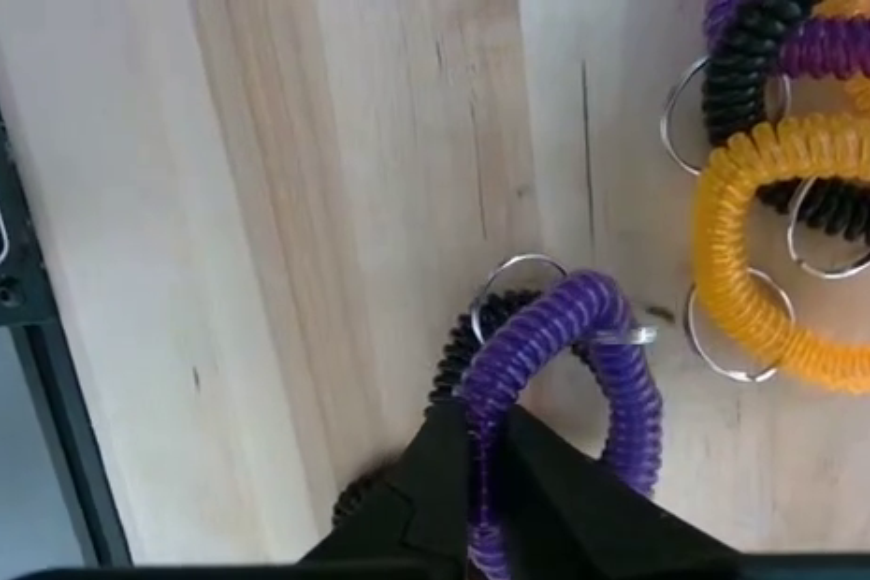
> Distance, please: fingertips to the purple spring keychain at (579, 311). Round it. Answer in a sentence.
The distance from the fingertips to the purple spring keychain at (579, 311) is 3 cm.
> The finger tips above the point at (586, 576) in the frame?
Yes.
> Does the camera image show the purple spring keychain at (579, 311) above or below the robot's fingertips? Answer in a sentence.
The purple spring keychain at (579, 311) appears above the robot's fingertips in the camera image.
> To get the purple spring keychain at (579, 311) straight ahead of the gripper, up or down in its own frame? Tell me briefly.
Move the gripper up.
